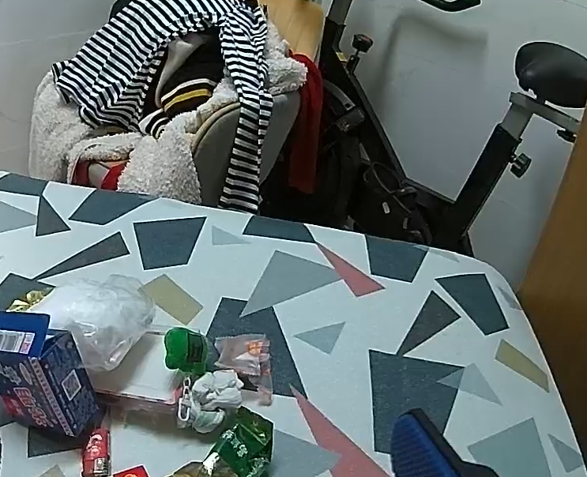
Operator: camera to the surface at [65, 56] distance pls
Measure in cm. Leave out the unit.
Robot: 117
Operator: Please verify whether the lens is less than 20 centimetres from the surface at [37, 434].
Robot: No
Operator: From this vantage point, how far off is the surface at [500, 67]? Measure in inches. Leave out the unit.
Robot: 47
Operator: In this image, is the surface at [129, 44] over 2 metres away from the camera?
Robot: No
